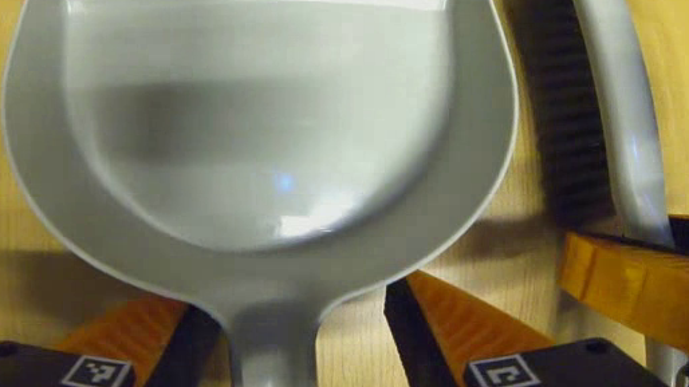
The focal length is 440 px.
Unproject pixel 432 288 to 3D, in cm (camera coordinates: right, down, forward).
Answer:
(2.7, 3.3, 12.7)

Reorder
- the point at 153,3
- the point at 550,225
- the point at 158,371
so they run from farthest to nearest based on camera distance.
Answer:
the point at 550,225
the point at 153,3
the point at 158,371

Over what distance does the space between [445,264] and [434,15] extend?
0.11m

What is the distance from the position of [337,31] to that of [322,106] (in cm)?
3.1

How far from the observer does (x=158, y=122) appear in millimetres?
132

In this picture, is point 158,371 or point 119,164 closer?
point 158,371

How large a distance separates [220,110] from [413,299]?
0.09 meters

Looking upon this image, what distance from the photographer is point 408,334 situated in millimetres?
122

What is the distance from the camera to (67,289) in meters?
0.14

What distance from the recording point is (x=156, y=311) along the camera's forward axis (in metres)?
0.11

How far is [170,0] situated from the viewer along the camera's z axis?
0.12 metres

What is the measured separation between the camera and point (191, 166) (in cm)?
13.6

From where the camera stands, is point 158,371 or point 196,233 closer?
point 158,371

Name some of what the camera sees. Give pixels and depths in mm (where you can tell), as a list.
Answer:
- grey dustpan (259, 106): 139 mm
- broom (607, 93)

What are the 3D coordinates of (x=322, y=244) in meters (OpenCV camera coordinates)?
(-0.007, 0.019, 0.141)

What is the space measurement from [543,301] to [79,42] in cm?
22.9

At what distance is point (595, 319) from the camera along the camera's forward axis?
0.631 feet

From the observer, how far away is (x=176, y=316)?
11.0cm
